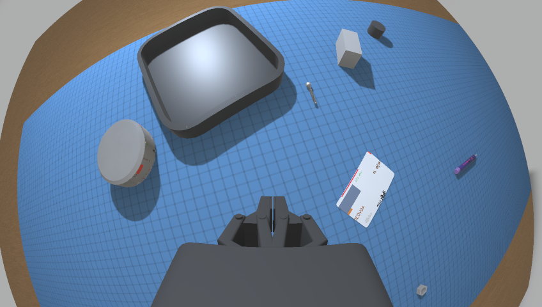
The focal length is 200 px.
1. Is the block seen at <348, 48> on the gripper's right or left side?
From what I can see, right.
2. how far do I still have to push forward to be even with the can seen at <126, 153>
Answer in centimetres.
Estimated 4.6 centimetres.
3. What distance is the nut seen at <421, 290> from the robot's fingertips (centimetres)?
I'd put it at 27.9 centimetres.
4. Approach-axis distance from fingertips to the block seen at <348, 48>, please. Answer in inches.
About 5.9 inches along the axis.
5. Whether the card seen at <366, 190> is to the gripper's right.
Yes
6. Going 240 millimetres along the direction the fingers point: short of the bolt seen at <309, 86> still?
No
